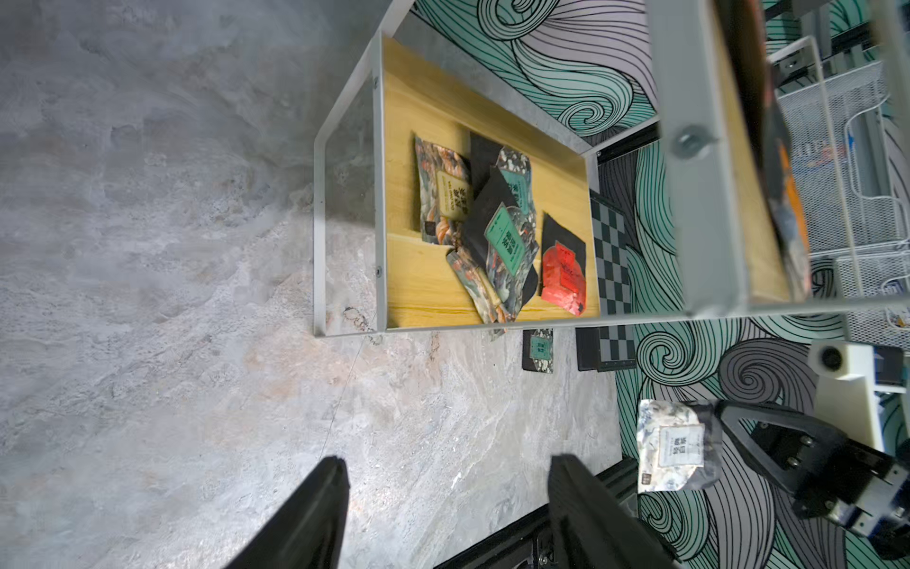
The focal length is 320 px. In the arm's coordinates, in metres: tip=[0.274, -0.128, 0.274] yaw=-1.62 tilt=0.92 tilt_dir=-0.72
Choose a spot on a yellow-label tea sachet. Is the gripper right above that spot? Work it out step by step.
Yellow-label tea sachet: at (450, 190)
Spot straight below the gripper: (269, 397)
Offset right in the picture ≈ 0.077 m
Offset up in the picture ≈ 0.149 m
Picture right, in the arm's axes = (cos(yaw), sin(yaw)) = (cos(-1.62), sin(-1.62)) = (-0.049, -0.999)
Picture up, in the arm's axes = (-sin(yaw), cos(yaw)) = (0.999, -0.049)
Move = offset right * picture right + offset up * picture up = 0.077 * (-0.049, -0.999) + 0.149 * (0.999, -0.049) = (0.145, -0.084) m
New position = tip + move = (0.274, -0.128) + (0.145, -0.084) = (0.419, -0.212) m
Distance to move = sqrt(0.145^2 + (-0.084)^2) = 0.168 m
Lined up (within 0.02 m)? 0.168 >= 0.02, so no
